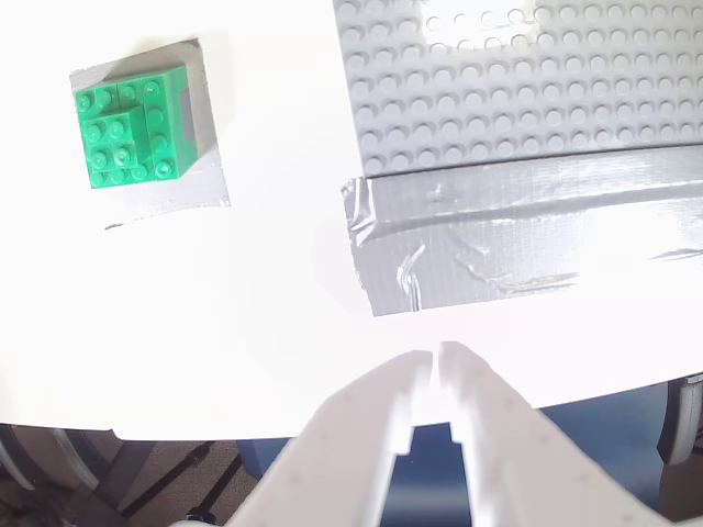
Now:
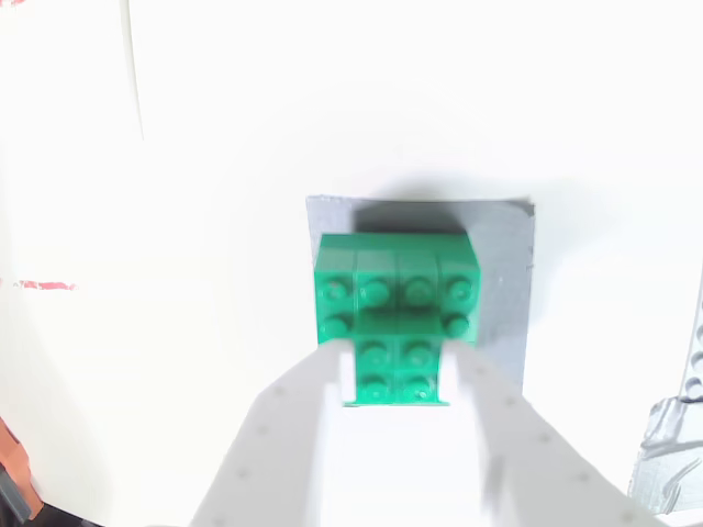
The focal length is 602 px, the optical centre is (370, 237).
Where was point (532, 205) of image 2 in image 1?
[197, 41]
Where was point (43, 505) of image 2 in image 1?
out of view
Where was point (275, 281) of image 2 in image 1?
[59, 137]
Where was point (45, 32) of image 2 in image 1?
out of view
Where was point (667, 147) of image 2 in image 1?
out of view
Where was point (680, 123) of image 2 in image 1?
out of view
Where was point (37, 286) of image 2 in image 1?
out of view
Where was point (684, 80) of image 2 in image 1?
out of view
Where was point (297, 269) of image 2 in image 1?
[70, 124]
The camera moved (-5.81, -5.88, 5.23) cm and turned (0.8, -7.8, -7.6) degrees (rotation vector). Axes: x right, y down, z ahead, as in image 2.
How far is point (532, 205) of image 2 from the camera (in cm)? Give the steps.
Match in image 1: (197, 41)
Lens distortion: too large to triangulate
Estimated depth ~ 12.9 cm
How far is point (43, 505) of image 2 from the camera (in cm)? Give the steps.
Match in image 1: out of view, so can't triangulate
Estimated depth ~ 24.4 cm
